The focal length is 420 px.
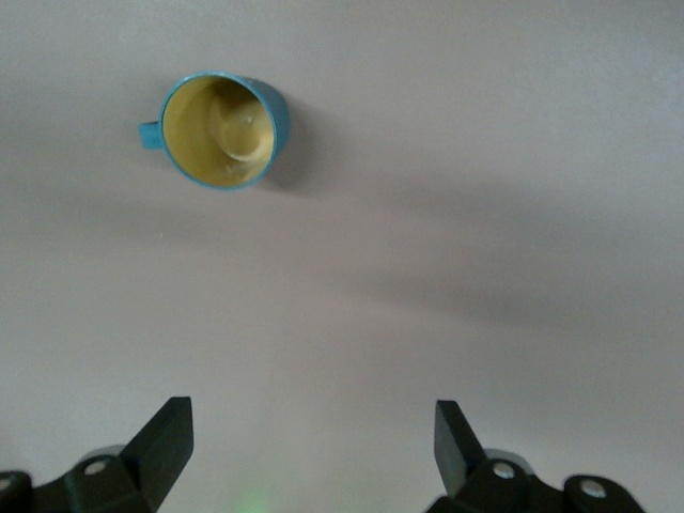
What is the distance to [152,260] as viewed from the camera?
16.86 inches

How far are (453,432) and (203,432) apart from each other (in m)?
0.47

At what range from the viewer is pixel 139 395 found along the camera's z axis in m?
0.49

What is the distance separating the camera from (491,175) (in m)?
0.39

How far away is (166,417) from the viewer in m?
0.13

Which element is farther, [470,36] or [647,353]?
[647,353]

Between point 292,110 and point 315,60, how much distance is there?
0.153 feet

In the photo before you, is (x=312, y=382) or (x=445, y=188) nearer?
(x=445, y=188)

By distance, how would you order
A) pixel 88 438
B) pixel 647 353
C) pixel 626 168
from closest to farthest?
1. pixel 626 168
2. pixel 647 353
3. pixel 88 438

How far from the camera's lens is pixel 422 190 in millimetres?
394

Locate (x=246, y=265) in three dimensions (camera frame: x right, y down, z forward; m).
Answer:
(-0.102, 0.008, 0.428)

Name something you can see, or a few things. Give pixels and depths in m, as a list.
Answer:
- cup (220,130): 0.377 m

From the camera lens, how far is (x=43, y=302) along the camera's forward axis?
451 millimetres

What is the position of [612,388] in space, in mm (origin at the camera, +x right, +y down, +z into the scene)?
(310, 150, 473)

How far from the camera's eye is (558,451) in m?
0.51

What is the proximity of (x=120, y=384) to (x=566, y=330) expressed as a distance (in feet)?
1.69

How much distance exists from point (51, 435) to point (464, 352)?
526mm

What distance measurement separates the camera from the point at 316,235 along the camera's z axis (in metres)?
0.41
